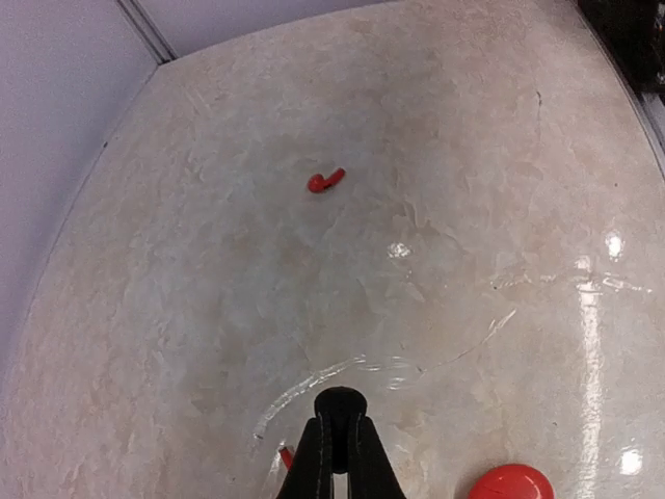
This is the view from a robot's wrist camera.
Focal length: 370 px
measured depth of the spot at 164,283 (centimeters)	31
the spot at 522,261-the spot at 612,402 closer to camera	spot at 612,402
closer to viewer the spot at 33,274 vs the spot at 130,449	spot at 130,449
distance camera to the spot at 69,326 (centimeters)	33
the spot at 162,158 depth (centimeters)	41
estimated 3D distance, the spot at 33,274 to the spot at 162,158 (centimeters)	28
